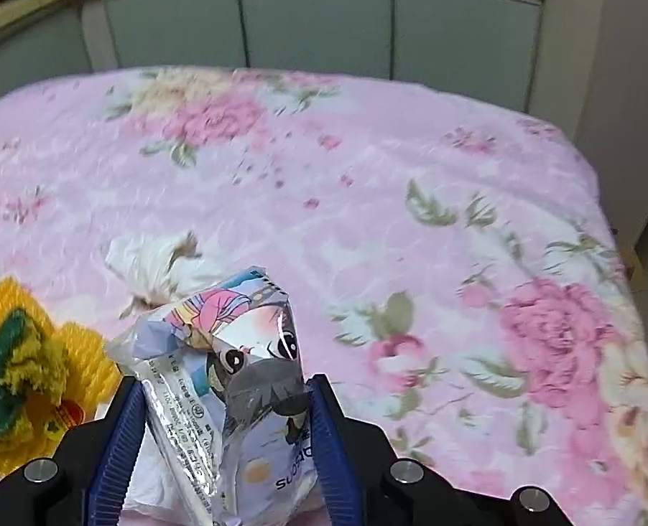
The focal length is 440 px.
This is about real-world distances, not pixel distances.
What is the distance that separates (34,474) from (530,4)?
119.0cm

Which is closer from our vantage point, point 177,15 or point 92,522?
point 92,522

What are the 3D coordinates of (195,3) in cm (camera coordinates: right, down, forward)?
(-28.1, -64.5, 92.1)

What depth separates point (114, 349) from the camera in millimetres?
109

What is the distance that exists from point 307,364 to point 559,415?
120mm

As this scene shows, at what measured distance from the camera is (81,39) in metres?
0.954

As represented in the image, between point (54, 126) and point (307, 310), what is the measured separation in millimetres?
317

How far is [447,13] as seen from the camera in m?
0.912

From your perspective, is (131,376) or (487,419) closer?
(131,376)

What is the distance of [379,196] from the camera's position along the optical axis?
27.6cm

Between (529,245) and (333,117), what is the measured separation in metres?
0.184

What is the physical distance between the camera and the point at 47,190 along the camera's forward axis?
0.282 meters

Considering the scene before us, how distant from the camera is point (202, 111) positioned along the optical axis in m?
0.352

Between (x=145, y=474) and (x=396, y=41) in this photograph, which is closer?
(x=145, y=474)

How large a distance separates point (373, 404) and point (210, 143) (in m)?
0.232

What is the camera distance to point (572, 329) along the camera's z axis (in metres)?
0.203

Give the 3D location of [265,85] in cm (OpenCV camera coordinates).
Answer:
(-4.9, -16.6, 38.8)

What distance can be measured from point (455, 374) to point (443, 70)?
1.019 m

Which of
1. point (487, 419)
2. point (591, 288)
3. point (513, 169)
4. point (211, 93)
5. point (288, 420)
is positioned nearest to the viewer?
point (288, 420)

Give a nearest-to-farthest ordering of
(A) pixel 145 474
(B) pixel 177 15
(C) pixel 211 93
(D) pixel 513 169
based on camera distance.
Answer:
(A) pixel 145 474, (D) pixel 513 169, (C) pixel 211 93, (B) pixel 177 15

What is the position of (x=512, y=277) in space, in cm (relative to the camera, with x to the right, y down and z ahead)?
(10.5, 0.7, 22.8)

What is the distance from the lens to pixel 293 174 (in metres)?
0.293

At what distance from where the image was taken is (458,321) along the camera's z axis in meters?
0.207
